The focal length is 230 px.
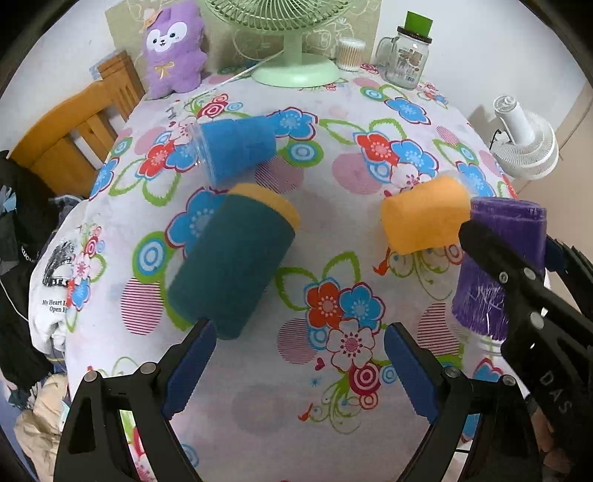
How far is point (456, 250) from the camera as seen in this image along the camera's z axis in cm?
21.0

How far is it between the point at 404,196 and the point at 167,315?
0.236 metres

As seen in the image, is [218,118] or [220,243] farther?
[218,118]

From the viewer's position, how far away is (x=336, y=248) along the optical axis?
0.207 m

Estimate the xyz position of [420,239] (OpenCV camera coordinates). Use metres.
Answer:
(0.102, -0.016, 0.170)

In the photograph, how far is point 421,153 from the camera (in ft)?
0.862

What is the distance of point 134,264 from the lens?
19.6cm

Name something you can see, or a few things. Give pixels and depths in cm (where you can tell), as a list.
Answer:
- wooden chair [74,130]
- orange cup [423,215]: 16.3 cm
- blue cup [237,148]: 19.0 cm

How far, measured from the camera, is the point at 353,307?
18.7cm

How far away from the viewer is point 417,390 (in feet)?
0.235

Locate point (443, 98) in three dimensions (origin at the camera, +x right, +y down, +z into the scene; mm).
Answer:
(338, -373, 352)

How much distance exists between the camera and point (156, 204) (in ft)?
0.731

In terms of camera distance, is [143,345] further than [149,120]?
No

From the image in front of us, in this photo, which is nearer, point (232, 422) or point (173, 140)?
point (232, 422)

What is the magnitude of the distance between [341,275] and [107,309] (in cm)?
24.9

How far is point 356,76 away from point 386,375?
1.674ft

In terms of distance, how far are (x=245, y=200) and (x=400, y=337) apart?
13.1 cm

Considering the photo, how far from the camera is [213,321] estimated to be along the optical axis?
0.451 ft
